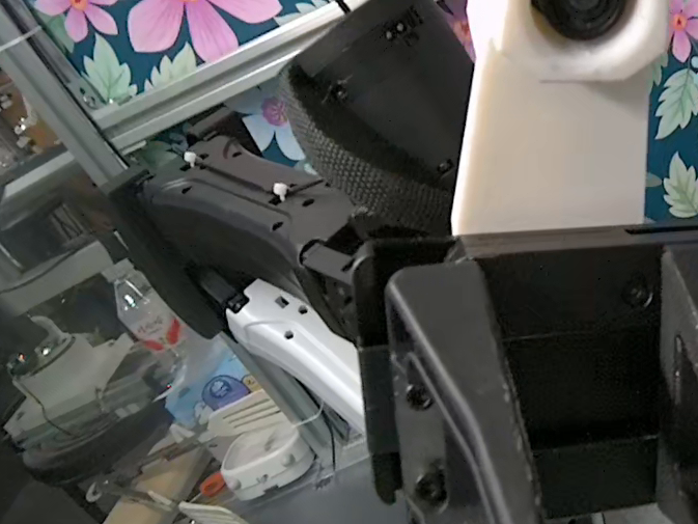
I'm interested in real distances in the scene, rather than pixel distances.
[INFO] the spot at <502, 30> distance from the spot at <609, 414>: 0.09 meters.
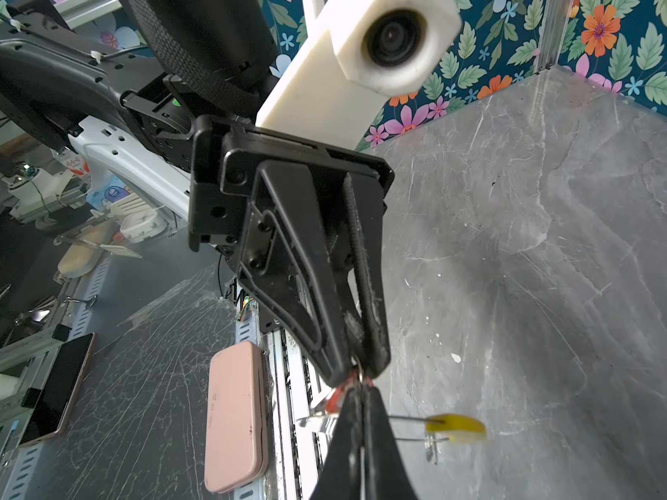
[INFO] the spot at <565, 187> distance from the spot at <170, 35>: 0.55 meters.
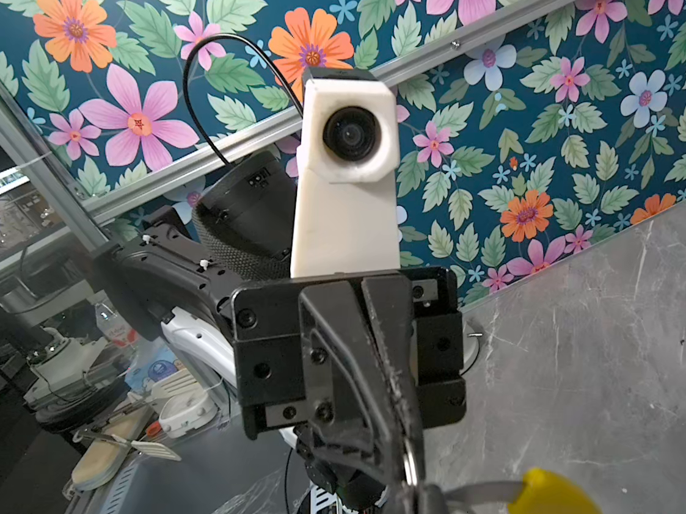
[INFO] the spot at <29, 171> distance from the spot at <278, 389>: 0.62 meters.
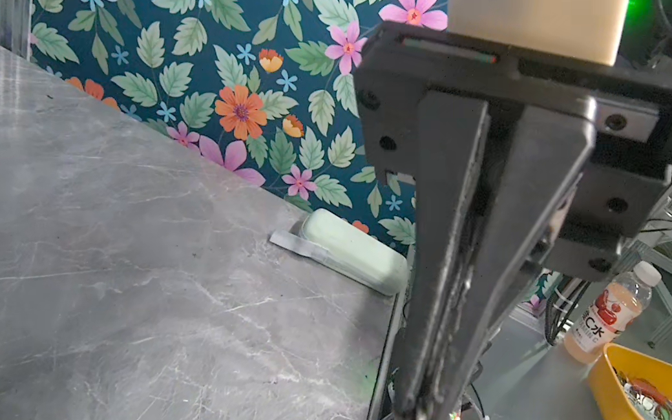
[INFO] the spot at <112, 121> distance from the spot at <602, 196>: 0.74 meters.
